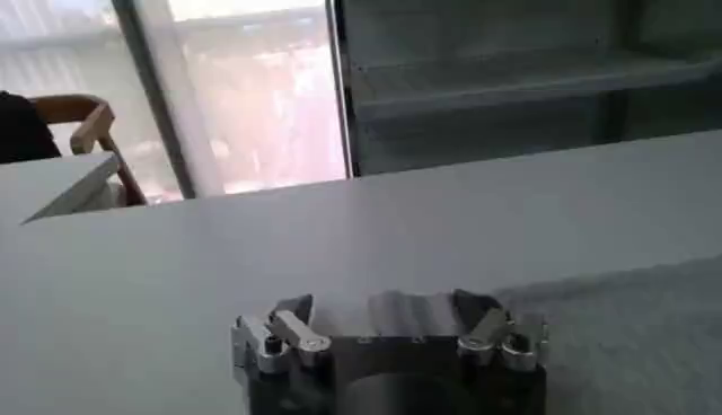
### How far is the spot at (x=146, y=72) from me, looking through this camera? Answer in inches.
53.6 inches

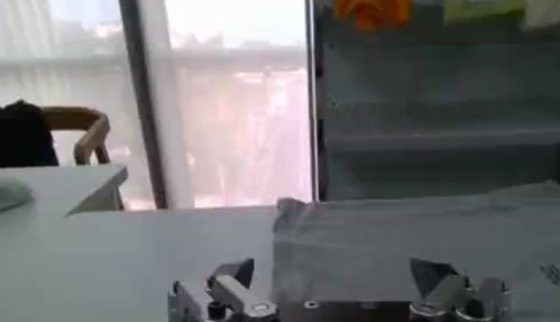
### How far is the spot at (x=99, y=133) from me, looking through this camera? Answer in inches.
52.2 inches

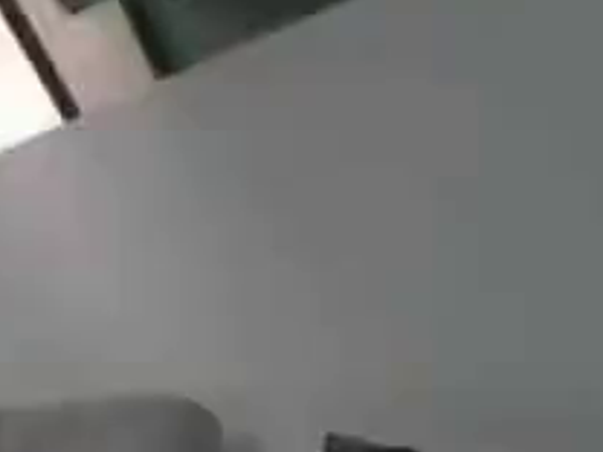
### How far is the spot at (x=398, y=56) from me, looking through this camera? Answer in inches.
18.9 inches

